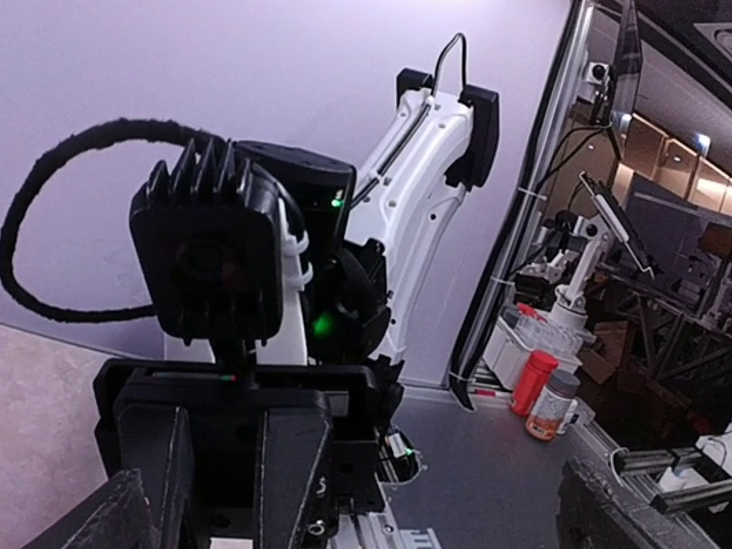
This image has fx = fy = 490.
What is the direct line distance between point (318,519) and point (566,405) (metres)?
0.655 m
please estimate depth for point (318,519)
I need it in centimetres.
14.6 cm
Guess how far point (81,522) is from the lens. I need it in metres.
0.069 m
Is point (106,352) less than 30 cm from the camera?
No
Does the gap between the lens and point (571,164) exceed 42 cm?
Yes
